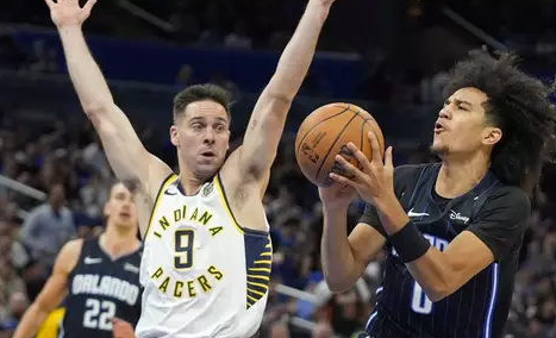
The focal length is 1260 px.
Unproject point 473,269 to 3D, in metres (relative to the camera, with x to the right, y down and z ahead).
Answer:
(0.77, 0.40, 4.96)

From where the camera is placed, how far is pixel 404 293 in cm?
527

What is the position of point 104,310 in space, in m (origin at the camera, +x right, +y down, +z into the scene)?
(-1.09, 0.88, 7.88)

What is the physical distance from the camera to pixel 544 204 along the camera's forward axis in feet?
60.7

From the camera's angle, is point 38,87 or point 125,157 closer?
point 125,157

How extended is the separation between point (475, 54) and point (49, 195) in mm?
9865

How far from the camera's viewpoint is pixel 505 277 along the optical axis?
531cm

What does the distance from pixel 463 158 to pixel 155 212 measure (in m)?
1.37

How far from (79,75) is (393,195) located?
189cm

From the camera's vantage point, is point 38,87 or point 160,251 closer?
point 160,251

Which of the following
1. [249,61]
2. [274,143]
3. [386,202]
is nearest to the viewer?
[386,202]

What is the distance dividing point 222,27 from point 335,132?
647 inches

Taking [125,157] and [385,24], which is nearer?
[125,157]

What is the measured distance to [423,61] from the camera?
21.9 meters

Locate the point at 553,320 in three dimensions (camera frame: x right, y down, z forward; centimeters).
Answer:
(318, 176, 1457)

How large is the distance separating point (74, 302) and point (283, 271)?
7.01 meters

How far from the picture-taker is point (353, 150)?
15.4 feet

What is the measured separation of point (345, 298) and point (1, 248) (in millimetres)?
3572

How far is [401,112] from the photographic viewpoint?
64.6ft

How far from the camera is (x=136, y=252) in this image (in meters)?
8.12

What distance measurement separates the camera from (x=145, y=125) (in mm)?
18253

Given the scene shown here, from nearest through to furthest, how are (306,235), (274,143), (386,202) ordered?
(386,202)
(274,143)
(306,235)

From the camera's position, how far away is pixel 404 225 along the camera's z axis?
4.73m
